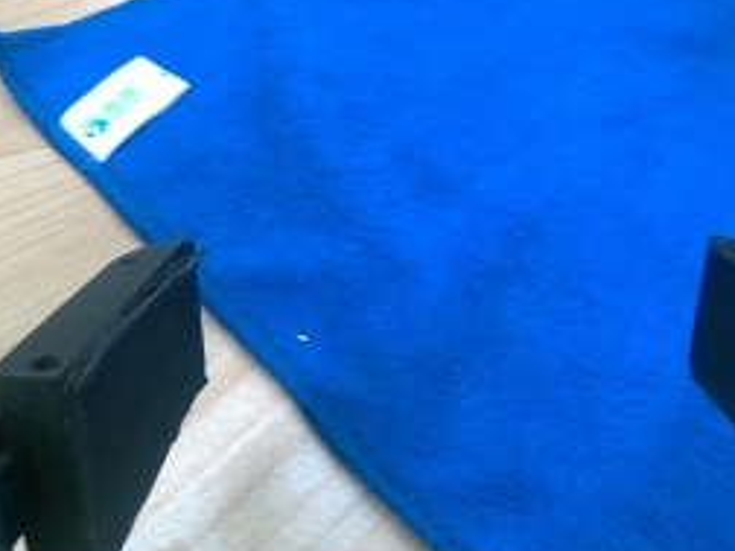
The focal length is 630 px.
[request] Which way, right or left, should the robot turn its wrist to bring the blue cloth seen at <535, 83> to the middle of the picture?
[reply] right
[request] If this photo were cropped to just its right half, would most of the blue cloth seen at <535, 83> survive the crop?
[reply] yes
